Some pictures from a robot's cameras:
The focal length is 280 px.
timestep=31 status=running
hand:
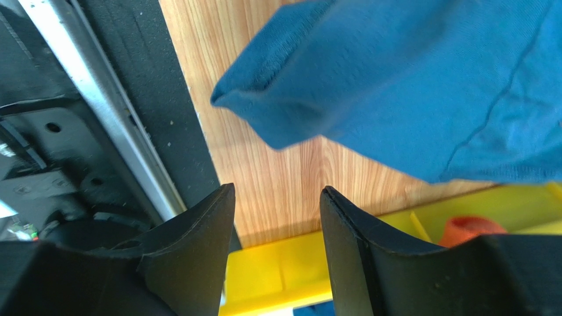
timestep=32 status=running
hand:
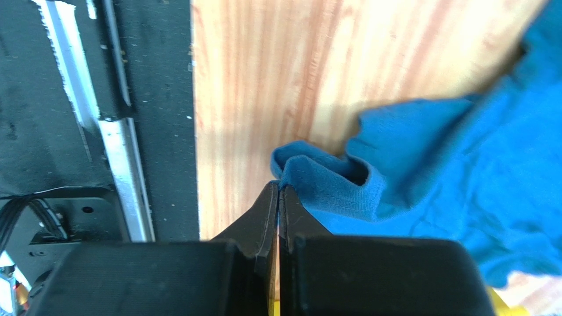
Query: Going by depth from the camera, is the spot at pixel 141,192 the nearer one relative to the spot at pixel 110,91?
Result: no
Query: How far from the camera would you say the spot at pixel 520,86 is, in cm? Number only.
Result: 16.8
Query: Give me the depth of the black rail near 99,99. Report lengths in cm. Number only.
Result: 14.1
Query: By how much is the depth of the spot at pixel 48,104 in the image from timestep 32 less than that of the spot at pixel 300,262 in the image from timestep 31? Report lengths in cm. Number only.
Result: 10.5
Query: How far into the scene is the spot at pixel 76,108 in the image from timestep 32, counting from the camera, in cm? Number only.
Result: 14.1
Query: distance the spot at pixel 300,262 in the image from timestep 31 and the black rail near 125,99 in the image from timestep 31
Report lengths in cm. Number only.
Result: 18.2
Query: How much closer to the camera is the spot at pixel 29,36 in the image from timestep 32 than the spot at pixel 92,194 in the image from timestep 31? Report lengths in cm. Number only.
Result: 5.7
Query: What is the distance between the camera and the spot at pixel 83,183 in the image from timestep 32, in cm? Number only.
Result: 17.0
